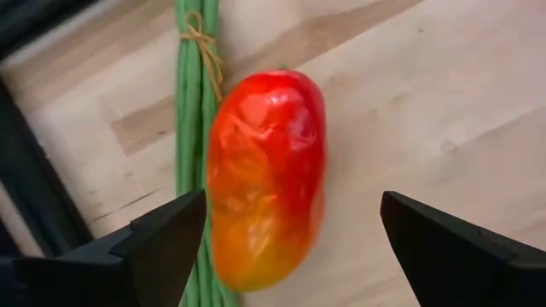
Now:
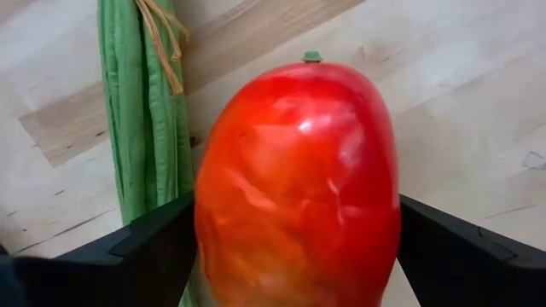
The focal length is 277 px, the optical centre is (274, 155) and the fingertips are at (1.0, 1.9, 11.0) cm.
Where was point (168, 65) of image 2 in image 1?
[215, 84]
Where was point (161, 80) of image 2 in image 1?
[211, 93]
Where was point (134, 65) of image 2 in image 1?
[196, 84]
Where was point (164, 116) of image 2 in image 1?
[210, 115]
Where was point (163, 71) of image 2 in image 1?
[212, 88]
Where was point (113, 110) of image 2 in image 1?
[179, 111]
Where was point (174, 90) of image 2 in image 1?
[217, 99]
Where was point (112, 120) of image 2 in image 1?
[178, 118]
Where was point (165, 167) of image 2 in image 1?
[208, 148]
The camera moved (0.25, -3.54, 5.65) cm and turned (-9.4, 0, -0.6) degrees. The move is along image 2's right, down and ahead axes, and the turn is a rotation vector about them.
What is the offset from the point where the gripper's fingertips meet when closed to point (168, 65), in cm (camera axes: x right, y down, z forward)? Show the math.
Match in image 1: (215, 84)
Lens distortion: small
With the camera's turn undone = (215, 84) rotated by (9.4, 0, 0.6) degrees = (213, 32)
Disparity in x = 213 - 168 = 45 px
Pixels from centre = 213 - 274 = -61 px
Depth = (focal length × move right - pixels from centre × move ahead) / disparity = (277 × 0.25 - (-61) × 5.65) / 45 = (69.25 - (-344.65)) / 45 = 413.9 / 45 = 9.2 cm
Right of the camera = (x - centre x) × depth / focal length = (168 - 274) × 9.2 / 277 = -3.5 cm
Down from the camera = (y - centre y) × depth / focal length = (65 - 155) × 9.2 / 277 = -3.0 cm
From the fingertips = (right, down, depth) - fingertips = (-3.5, -3.0, 9.2) - (1.0, 1.9, 11.0) = (-4.5, -4.9, -1.8) cm
If I closed now, would that point be between the fingertips? no
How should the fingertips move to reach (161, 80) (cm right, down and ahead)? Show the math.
Match in image 1: (211, 93)
Lens distortion: small
With the camera's turn undone = (211, 93) rotated by (9.4, 0, 0.6) degrees = (209, 42)
Disparity in x = 209 - 161 = 48 px
Pixels from centre = 209 - 274 = -65 px
Depth = (focal length × move right - pixels from centre × move ahead) / disparity = (277 × 0.25 - (-65) × 5.65) / 48 = (69.25 - (-367.25)) / 48 = 436.5 / 48 = 9.1 cm
Right of the camera = (x - centre x) × depth / focal length = (161 - 274) × 9.1 / 277 = -3.7 cm
Down from the camera = (y - centre y) × depth / focal length = (80 - 155) × 9.1 / 277 = -2.5 cm
From the fingertips = (right, down, depth) - fingertips = (-3.7, -2.5, 9.1) - (1.0, 1.9, 11.0) = (-4.7, -4.4, -1.9) cm
If I closed now, would that point be between the fingertips? no
